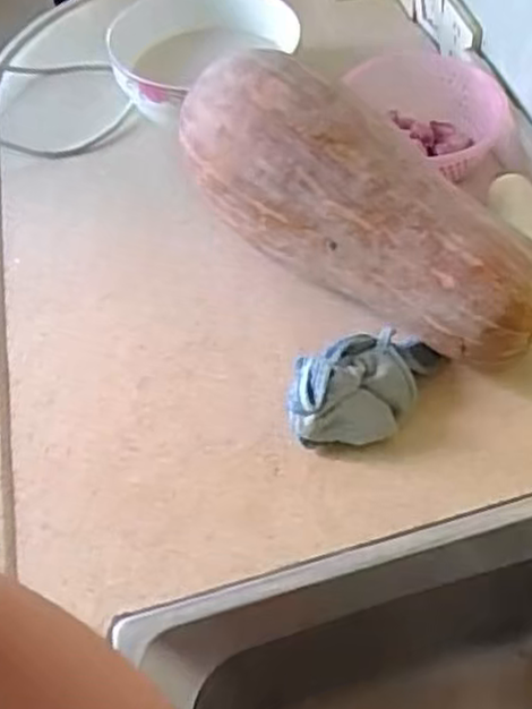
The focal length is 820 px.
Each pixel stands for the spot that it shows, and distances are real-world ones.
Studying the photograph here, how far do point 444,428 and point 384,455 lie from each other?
5.6 cm

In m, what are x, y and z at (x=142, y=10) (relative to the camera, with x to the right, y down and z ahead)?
(-0.151, -0.424, 1.012)

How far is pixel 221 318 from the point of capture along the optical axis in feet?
2.445

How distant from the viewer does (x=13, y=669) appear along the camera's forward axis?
379 mm

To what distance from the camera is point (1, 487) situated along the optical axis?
2.213ft

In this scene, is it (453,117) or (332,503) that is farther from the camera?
(453,117)

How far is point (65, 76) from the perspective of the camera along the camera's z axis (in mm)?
998

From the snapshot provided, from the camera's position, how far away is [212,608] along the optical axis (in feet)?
1.947

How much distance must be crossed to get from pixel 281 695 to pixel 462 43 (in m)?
0.682

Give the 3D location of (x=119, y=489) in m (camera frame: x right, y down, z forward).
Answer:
(-0.110, 0.102, 0.660)

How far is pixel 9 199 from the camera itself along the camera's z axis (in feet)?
2.810

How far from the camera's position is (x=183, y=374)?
71.1 cm

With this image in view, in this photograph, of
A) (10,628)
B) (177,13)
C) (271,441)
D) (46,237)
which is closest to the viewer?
(10,628)

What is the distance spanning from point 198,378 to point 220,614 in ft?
0.654

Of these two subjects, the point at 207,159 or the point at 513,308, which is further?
the point at 207,159

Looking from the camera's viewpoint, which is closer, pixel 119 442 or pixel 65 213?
pixel 119 442

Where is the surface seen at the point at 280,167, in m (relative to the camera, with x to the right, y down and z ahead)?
(0.012, -0.149, 0.645)

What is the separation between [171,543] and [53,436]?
138 millimetres

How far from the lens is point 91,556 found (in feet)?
2.063

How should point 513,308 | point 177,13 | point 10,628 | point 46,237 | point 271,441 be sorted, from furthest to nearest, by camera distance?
point 177,13
point 46,237
point 271,441
point 513,308
point 10,628

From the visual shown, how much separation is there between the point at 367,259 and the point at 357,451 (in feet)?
0.504

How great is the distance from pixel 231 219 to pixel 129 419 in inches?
7.43

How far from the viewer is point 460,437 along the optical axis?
0.659 meters
